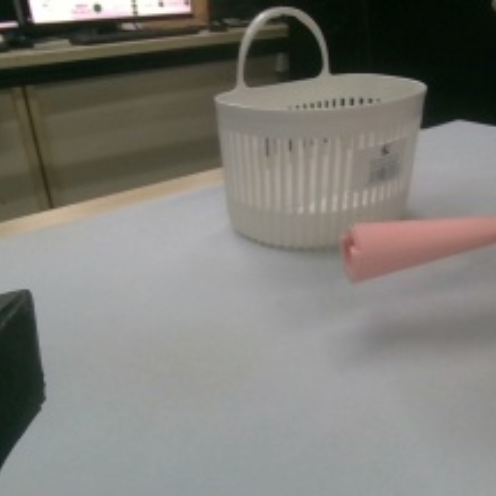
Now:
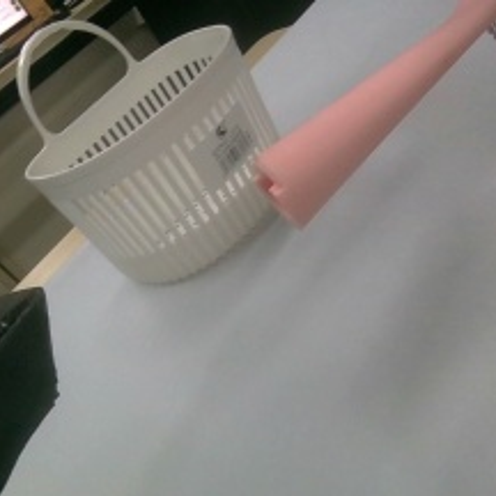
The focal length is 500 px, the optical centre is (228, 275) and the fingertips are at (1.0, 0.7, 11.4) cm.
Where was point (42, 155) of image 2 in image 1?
[232, 93]
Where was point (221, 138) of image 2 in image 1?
[382, 155]
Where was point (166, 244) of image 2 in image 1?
[293, 212]
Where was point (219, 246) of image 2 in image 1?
[328, 237]
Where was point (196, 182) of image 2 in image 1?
[346, 177]
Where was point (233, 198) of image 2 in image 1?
[361, 206]
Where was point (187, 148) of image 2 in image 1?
[358, 145]
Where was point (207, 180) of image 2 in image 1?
[355, 180]
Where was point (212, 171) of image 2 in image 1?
[362, 175]
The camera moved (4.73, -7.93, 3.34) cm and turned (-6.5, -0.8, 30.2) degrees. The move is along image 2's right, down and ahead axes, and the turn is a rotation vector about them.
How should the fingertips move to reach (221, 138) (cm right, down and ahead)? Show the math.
In image 1: (382, 155)
Lens distortion: small
With the camera's turn undone = (382, 155) rotated by (6.5, 0.8, -30.2) degrees = (296, 28)
Disparity in y = 28 − 138 = -110 px
Pixels from centre = 28 − 275 = -247 px
Depth = (focal length × move down − pixels from centre × move ahead) ÷ disparity = (500 × (-7.93) − (-247) × 3.34) ÷ (-110) = (-3965 − (-824.98)) ÷ (-110) = -3140.02 ÷ (-110) = 28.5 cm
Right of the camera = (x − centre x) × depth ÷ focal length = (221 − 228) × 28.5 ÷ 500 = -0.4 cm
Down from the camera = (y − centre y) × depth ÷ focal length = (138 − 275) × 28.5 ÷ 500 = -7.8 cm
From the fingertips = (right, down, depth) − fingertips = (-0.4, -7.8, 28.5) − (1.0, 0.7, 11.4) = (-1.4, -8.5, 17.1) cm
Between the fingers? no
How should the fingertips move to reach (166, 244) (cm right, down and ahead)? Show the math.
In image 1: (293, 212)
Lens distortion: small
With the camera's turn undone = (293, 212) rotated by (6.5, 0.8, -30.2) degrees = (245, 129)
Disparity in y = 129 − 244 = -115 px
Pixels from centre = 129 − 275 = -146 px
Depth = (focal length × move down − pixels from centre × move ahead) ÷ disparity = (500 × (-7.93) − (-146) × 3.34) ÷ (-115) = (-3965 − (-487.64)) ÷ (-115) = -3477.36 ÷ (-115) = 30.2 cm
Right of the camera = (x − centre x) × depth ÷ focal length = (166 − 228) × 30.2 ÷ 500 = -3.7 cm
Down from the camera = (y − centre y) × depth ÷ focal length = (244 − 275) × 30.2 ÷ 500 = -1.9 cm
From the fingertips = (right, down, depth) − fingertips = (-3.7, -1.9, 30.2) − (1.0, 0.7, 11.4) = (-4.7, -2.6, 18.8) cm
Between the fingers? no
